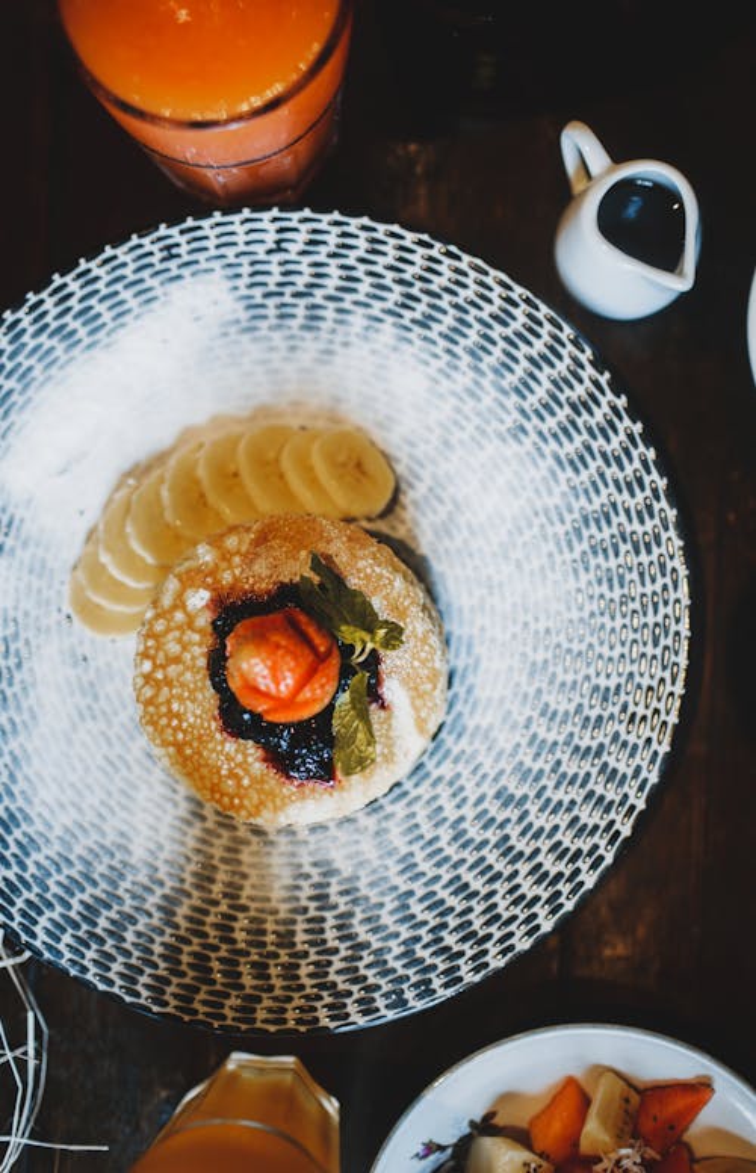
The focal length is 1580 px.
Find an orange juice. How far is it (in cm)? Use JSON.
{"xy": [226, 1152], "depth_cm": 53.5}
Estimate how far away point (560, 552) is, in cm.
55.2
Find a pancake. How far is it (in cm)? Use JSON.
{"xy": [198, 643], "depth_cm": 54.0}
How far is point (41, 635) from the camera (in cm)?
55.6
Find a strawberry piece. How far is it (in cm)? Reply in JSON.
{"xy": [281, 665], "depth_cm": 49.5}
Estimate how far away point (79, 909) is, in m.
0.541
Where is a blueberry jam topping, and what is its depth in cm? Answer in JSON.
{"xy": [274, 735], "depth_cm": 52.8}
